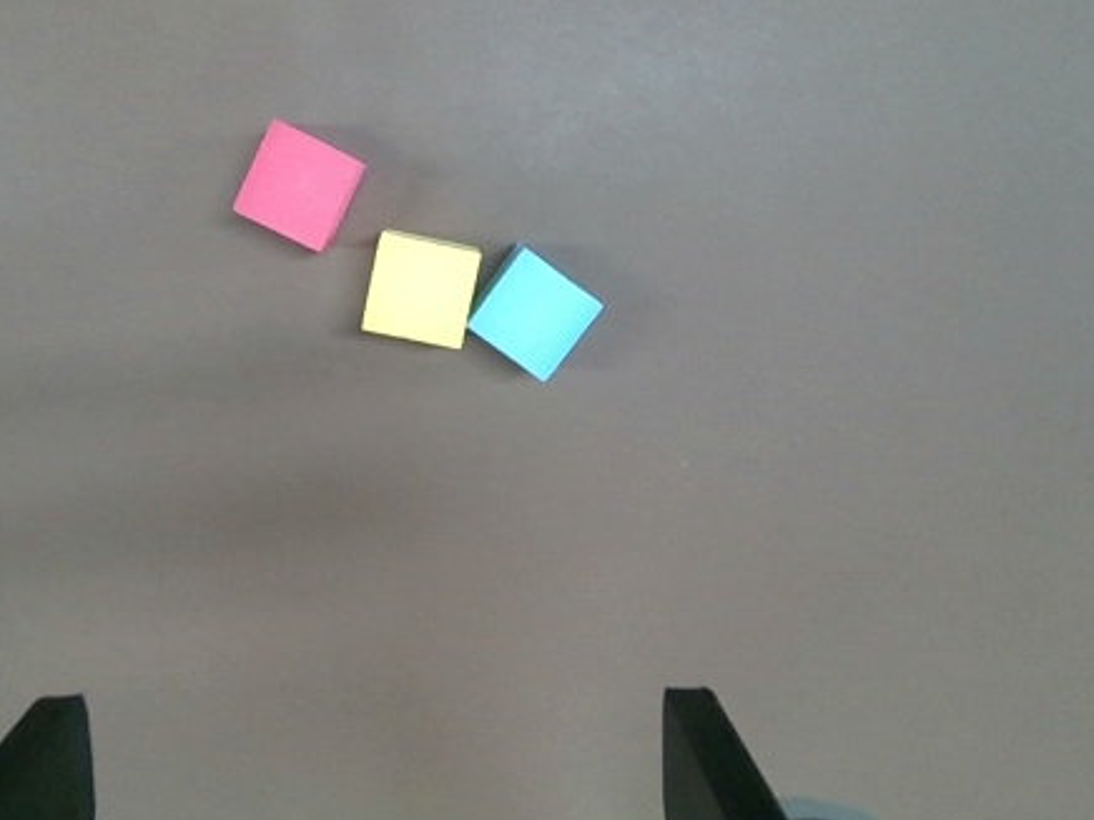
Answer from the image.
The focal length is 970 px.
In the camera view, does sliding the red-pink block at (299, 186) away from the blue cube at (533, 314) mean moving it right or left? left
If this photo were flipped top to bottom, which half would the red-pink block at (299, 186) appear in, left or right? left
